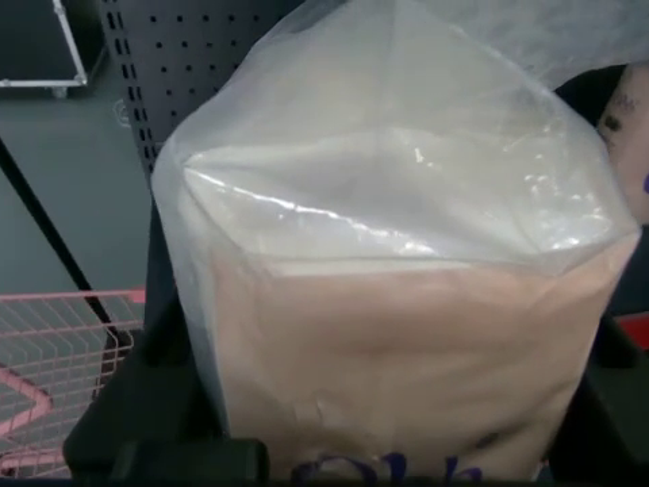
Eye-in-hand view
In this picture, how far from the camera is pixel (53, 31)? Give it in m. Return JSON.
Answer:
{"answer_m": 2.06}
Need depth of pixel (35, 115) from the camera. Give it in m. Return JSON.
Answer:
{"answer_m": 2.24}
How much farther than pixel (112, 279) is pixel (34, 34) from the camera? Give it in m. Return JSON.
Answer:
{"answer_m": 0.42}
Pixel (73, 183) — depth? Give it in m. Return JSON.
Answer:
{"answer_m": 1.96}
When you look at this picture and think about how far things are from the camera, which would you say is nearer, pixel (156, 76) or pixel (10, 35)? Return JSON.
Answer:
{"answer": "pixel (156, 76)"}
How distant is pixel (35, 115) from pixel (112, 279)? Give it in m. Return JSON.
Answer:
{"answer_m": 1.18}
